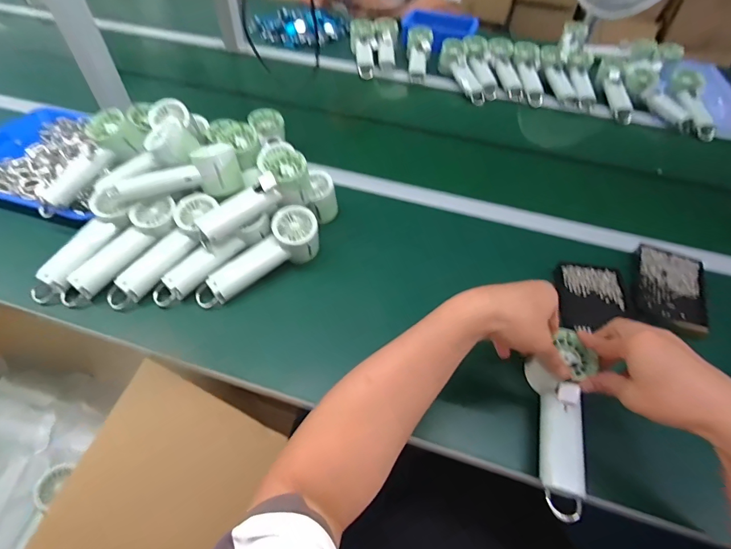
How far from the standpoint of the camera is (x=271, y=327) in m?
0.571

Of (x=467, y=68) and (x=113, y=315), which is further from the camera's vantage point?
(x=467, y=68)

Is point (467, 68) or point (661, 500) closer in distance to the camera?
point (661, 500)

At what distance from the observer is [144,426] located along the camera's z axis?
471 mm

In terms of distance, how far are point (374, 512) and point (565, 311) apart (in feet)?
1.278

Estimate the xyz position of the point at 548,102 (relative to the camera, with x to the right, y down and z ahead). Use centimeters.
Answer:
(44.0, -41.4, 94.6)

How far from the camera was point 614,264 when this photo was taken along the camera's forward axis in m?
0.590

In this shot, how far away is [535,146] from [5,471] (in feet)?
4.082

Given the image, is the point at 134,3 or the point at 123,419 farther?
the point at 134,3

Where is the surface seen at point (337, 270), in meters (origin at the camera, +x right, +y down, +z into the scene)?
(-0.042, -0.006, 0.580)

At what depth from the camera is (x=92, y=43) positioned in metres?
0.695

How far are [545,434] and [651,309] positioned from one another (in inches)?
10.92

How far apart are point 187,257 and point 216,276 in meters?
0.056

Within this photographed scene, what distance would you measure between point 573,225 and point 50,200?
2.737 ft

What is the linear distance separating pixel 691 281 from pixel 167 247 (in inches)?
30.25

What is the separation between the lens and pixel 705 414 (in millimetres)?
329

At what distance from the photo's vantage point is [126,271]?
0.539 meters

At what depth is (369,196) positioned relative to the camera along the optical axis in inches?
26.97

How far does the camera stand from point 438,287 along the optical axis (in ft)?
1.742

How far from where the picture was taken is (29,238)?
0.859m

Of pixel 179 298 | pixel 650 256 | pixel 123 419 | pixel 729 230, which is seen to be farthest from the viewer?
pixel 729 230

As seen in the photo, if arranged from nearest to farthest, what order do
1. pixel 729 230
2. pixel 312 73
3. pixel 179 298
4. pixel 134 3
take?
pixel 179 298, pixel 729 230, pixel 312 73, pixel 134 3

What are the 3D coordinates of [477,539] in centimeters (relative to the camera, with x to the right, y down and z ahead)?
(15.1, 35.7, 53.1)
